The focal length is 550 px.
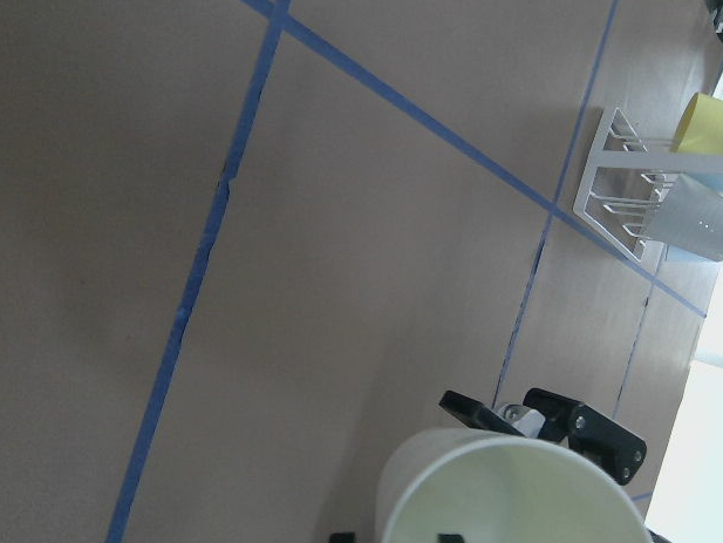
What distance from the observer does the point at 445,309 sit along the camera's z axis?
1.646ft

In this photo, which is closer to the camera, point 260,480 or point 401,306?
point 260,480

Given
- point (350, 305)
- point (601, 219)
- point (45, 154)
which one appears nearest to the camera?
point (45, 154)

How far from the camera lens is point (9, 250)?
0.252 metres

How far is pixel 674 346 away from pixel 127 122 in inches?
42.62

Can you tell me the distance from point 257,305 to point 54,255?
12.5 centimetres

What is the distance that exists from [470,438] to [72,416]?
20.8cm

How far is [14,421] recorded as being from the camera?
268 millimetres

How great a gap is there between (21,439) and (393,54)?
0.332 metres

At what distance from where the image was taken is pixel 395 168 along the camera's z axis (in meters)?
0.420

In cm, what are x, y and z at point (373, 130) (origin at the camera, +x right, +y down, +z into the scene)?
(0.8, -10.2, 39.5)

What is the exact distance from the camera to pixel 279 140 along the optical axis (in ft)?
1.121

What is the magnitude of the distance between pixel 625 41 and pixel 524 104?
0.748 feet

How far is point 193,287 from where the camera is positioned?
0.321 meters

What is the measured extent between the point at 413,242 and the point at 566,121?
10.33 inches

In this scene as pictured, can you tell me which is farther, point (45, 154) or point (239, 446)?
point (239, 446)

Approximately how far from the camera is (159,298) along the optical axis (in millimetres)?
307

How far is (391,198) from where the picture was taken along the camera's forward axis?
423 millimetres

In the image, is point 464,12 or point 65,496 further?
point 464,12

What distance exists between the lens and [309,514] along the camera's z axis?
430 millimetres

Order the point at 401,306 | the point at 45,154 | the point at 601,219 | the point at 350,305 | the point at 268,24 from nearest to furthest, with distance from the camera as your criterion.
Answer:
the point at 45,154, the point at 268,24, the point at 350,305, the point at 401,306, the point at 601,219

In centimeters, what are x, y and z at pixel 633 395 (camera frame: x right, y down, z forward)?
(46.9, 21.5, 94.0)

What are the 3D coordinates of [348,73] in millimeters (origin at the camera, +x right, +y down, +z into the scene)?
(-9, -134, 369)
